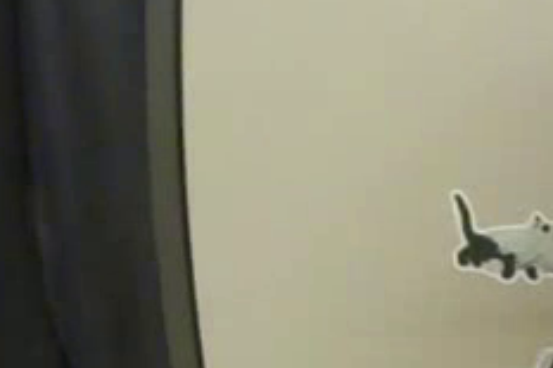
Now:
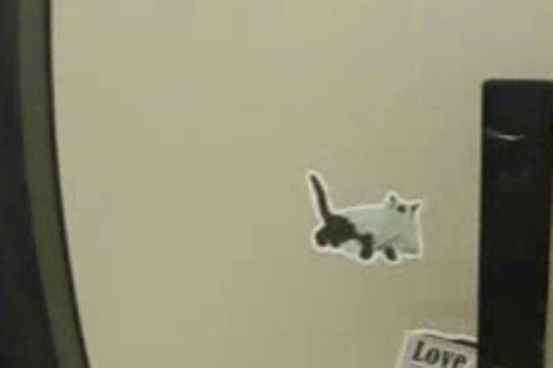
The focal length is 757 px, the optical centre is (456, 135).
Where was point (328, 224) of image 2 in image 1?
[471, 243]
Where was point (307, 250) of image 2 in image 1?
[448, 269]
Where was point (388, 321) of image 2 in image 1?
[525, 339]
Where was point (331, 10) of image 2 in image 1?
[478, 28]
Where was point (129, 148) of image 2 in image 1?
[262, 163]
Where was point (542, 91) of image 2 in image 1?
out of view
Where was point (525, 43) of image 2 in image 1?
out of view
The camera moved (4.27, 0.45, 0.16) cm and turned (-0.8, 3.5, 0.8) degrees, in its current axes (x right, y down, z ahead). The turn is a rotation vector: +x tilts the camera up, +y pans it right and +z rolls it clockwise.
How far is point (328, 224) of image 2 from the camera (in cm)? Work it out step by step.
In image 1: (471, 243)
Lens distortion: too large to triangulate
Depth by eye ≈ 33.1 cm
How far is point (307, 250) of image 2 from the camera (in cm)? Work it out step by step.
In image 1: (448, 269)
Lens distortion: too large to triangulate
Depth by eye ≈ 33.3 cm
